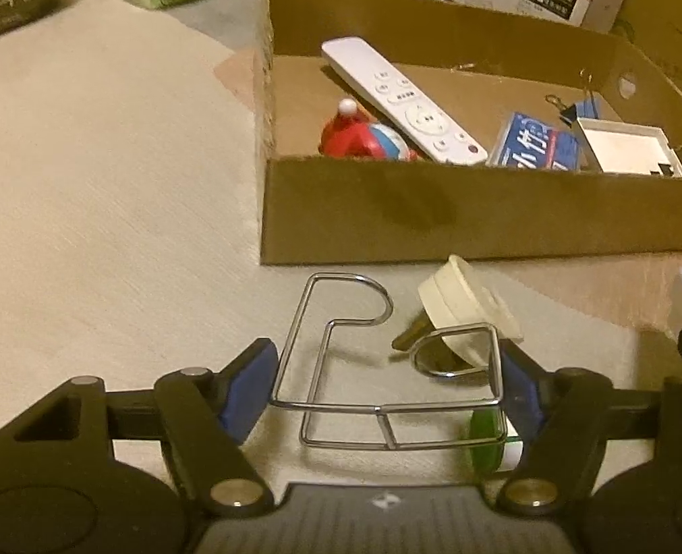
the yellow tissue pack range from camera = Yellow tissue pack not found
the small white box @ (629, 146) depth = 30.1cm
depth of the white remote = 31.4cm
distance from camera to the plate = Not in this picture
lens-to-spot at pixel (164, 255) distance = 23.0cm
